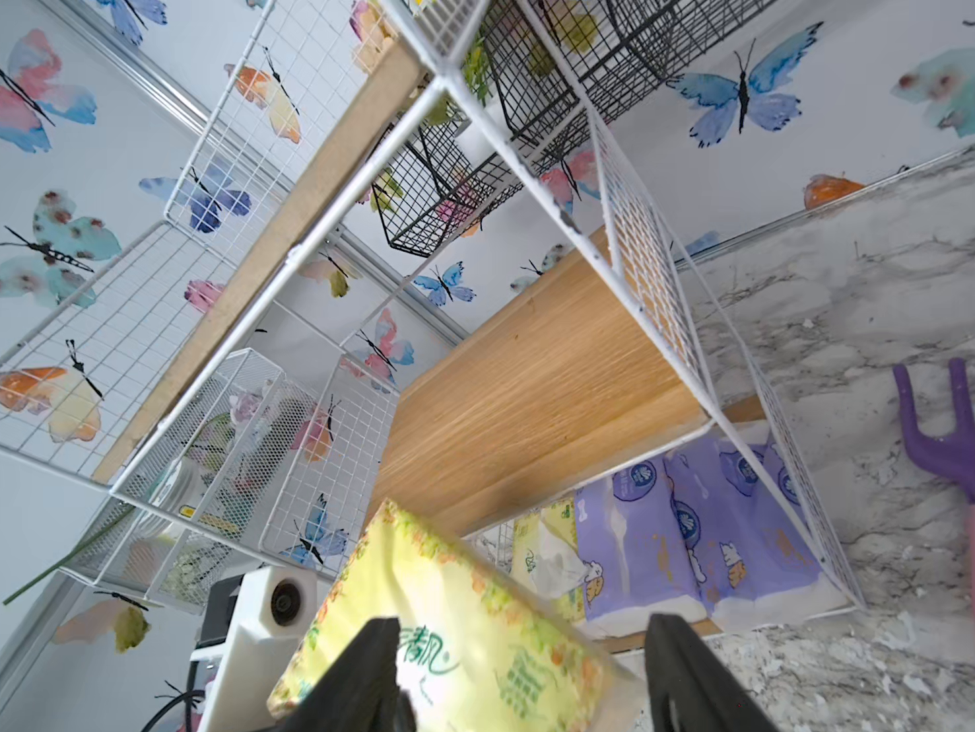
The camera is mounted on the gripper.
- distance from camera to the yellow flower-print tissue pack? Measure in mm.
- about 136 millimeters
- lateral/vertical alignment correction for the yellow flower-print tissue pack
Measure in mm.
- right by 4 millimeters; down by 53 millimeters
